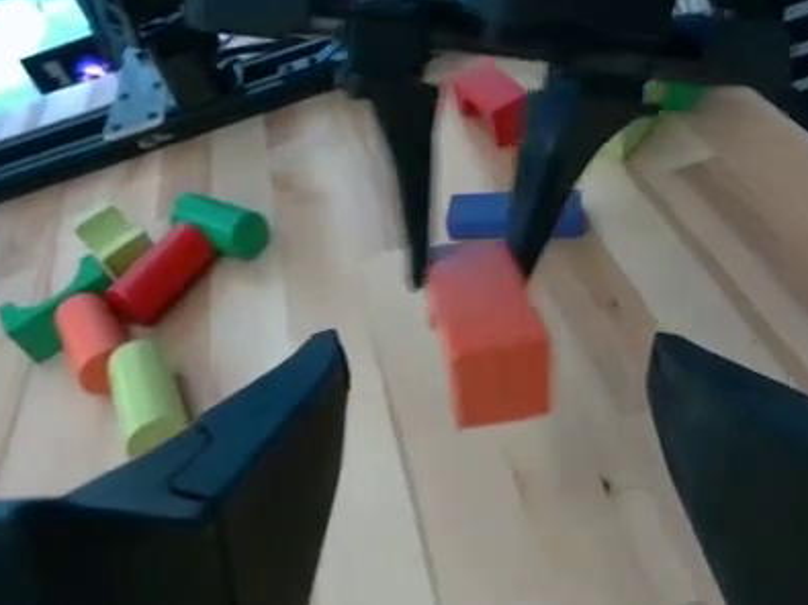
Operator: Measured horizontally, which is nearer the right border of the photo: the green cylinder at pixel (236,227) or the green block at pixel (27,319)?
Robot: the green cylinder
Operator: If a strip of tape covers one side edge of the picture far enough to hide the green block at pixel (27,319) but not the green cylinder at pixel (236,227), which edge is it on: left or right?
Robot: left
